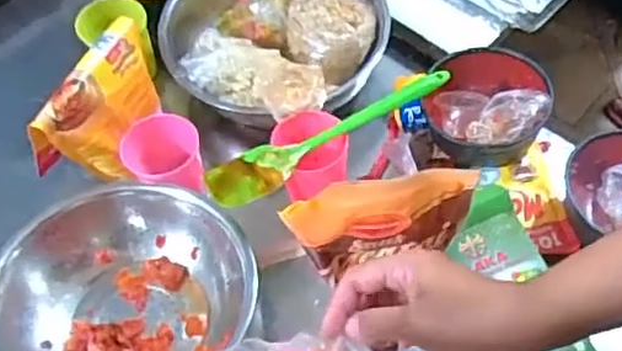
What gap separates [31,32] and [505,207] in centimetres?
67.5

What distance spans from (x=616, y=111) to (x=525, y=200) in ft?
3.391

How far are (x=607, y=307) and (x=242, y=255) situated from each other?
15.12 inches

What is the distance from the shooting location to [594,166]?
0.722m

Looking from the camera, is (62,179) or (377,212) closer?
(377,212)

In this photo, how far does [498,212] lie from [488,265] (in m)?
0.057

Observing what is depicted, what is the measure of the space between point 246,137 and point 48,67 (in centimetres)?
27.5

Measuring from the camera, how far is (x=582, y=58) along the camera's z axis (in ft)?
5.638

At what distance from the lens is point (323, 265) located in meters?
0.516

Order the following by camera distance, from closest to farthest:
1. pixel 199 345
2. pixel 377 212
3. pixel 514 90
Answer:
pixel 377 212, pixel 199 345, pixel 514 90

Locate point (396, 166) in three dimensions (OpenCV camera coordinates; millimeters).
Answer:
(96, -9, 759)

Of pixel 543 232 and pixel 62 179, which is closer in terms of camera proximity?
pixel 543 232

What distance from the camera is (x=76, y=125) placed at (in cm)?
69.8

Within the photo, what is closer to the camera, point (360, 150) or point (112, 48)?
point (112, 48)

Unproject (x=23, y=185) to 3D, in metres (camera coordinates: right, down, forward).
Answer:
(-0.316, 0.013, 0.807)

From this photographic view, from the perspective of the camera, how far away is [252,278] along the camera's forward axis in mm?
684

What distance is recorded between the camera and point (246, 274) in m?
0.684

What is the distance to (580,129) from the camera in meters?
1.643

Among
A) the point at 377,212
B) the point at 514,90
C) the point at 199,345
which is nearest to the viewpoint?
the point at 377,212

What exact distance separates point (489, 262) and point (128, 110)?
0.408 meters

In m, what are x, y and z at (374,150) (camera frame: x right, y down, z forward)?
(0.078, -0.029, 0.825)

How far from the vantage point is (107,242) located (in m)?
0.720

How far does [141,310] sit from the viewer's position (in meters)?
0.707
